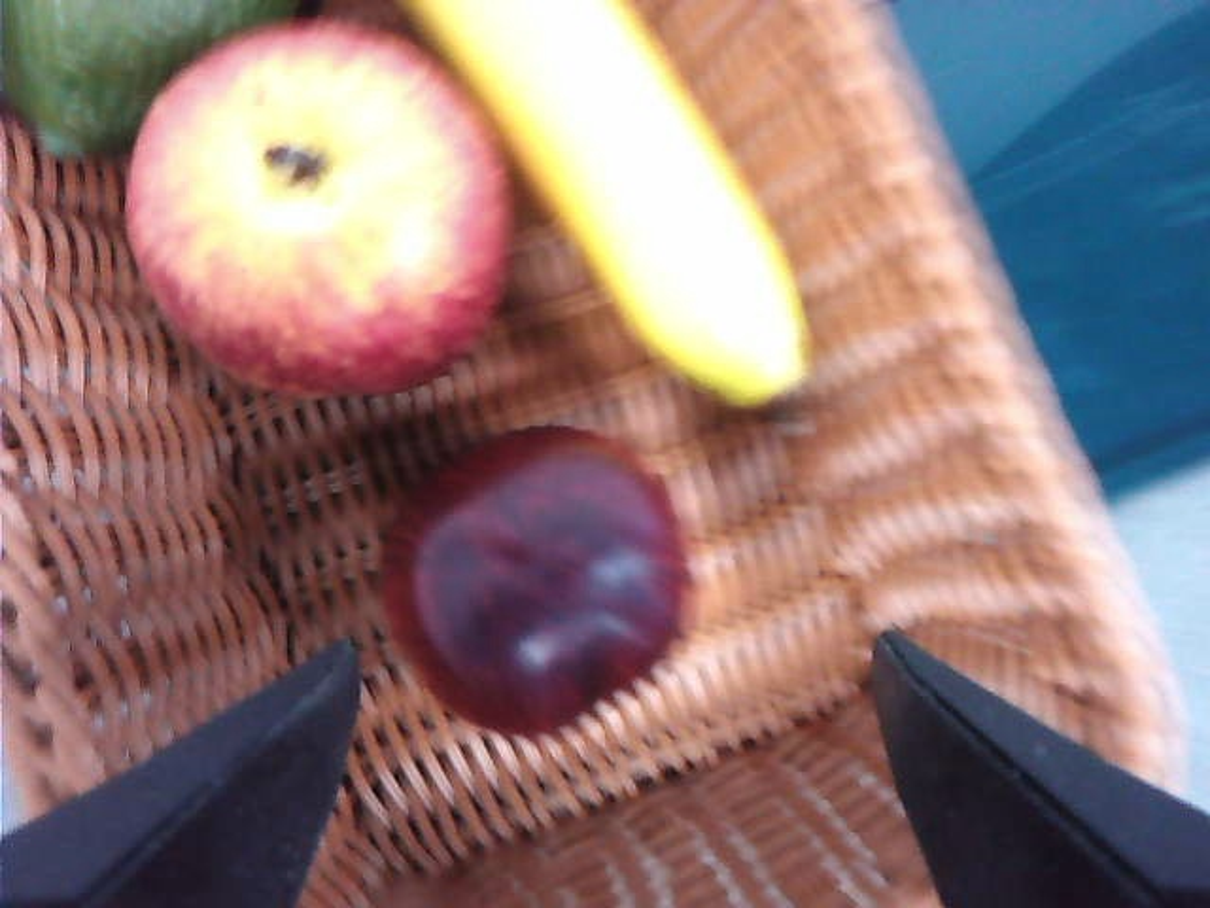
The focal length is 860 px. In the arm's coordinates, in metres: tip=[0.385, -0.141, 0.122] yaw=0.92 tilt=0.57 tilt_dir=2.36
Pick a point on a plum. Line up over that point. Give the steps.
Plum: at (535, 577)
Where the gripper would land: (611, 655)
Error right in the image ≈ -0.014 m
Error up in the image ≈ 0.013 m
Image right, in the arm's axes = (cos(yaw), sin(yaw)) = (cos(0.92), sin(0.92)) = (0.606, 0.796)
Image up, in the arm's axes = (-sin(yaw), cos(yaw)) = (-0.796, 0.606)
Move = error right × image right + error up × image up = -0.014 × (0.606, 0.796) + 0.013 × (-0.796, 0.606) = (-0.019, -0.003) m
Goal = tip + move = (0.385, -0.141) + (-0.019, -0.003) = (0.366, -0.144) m
Distance to move = √((-0.019)² + (-0.003)²) = 0.019 m
Lined up already (within 0.02 m)? 0.019 < 0.02, so yes
